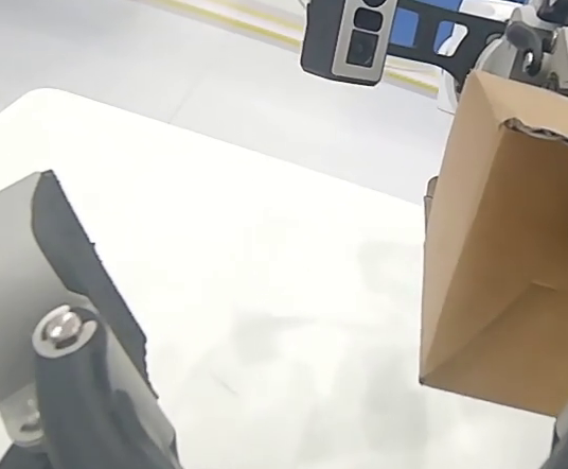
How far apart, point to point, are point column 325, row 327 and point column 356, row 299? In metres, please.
~0.054 m.

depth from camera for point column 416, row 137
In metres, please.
~2.330 m.

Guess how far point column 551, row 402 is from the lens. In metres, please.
~0.143 m.

